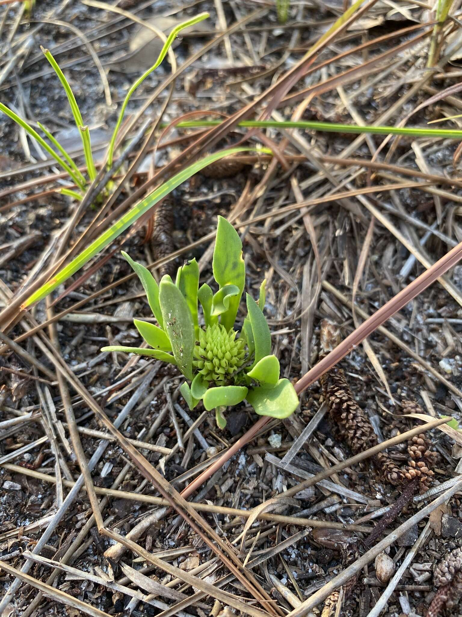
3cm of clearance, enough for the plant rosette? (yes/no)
No.
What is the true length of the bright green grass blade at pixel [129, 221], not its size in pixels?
It's 10.0cm long.
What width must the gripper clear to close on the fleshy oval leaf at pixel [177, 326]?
Best guess: 0.8cm.
